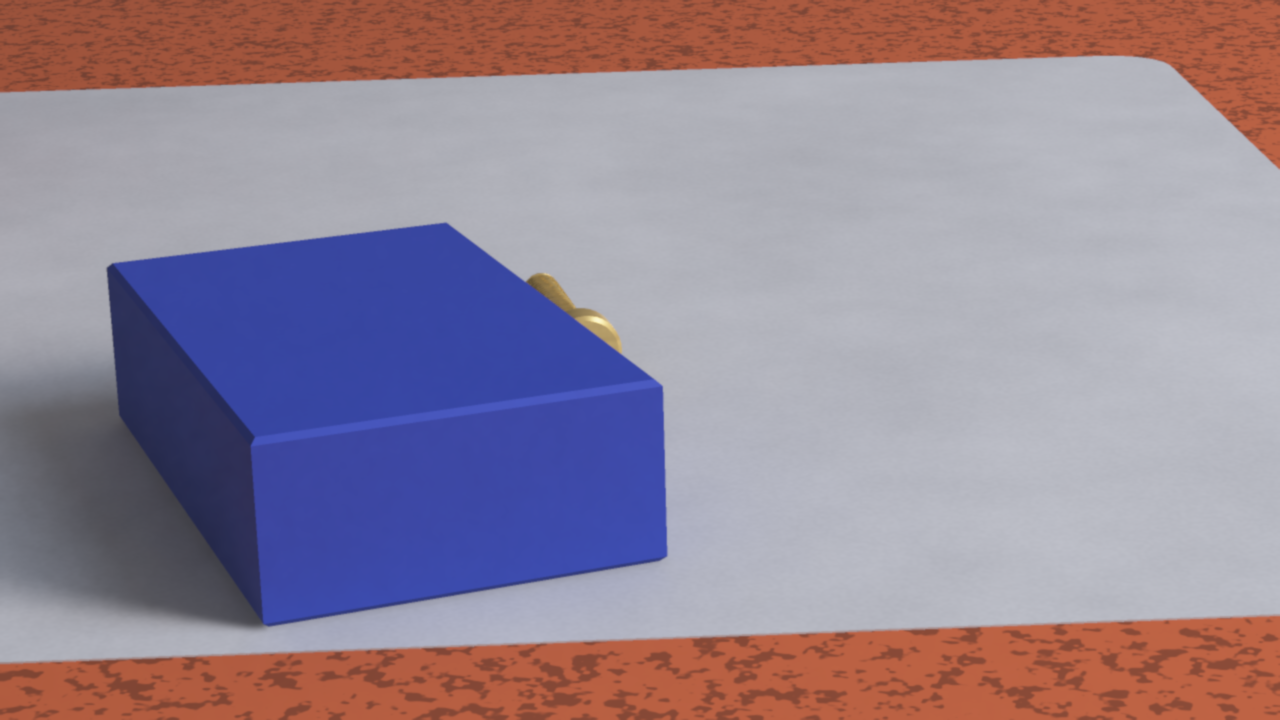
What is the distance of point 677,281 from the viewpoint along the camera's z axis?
0.485 meters

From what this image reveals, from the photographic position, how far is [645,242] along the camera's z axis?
0.510m

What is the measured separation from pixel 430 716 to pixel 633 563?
0.160ft

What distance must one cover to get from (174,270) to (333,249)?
0.024 metres

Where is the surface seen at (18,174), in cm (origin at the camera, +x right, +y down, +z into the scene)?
(-12.5, -3.7, 57.4)

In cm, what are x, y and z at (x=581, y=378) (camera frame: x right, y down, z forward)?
(-0.7, 0.2, 35.5)

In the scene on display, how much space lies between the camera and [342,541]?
344 millimetres

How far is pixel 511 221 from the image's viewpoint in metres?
0.527

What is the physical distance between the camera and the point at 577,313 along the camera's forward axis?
0.428m

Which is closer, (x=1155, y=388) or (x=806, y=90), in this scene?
(x=1155, y=388)

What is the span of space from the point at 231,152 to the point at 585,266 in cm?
12.1

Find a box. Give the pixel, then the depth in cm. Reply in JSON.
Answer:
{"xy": [385, 420], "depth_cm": 34.2}

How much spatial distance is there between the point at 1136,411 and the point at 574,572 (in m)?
0.100

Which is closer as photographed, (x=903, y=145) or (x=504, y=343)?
(x=504, y=343)

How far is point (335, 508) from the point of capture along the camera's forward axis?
34.2cm

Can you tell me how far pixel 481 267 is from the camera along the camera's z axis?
0.406 metres

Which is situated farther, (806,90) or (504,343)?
(806,90)

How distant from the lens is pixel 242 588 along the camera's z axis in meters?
0.352
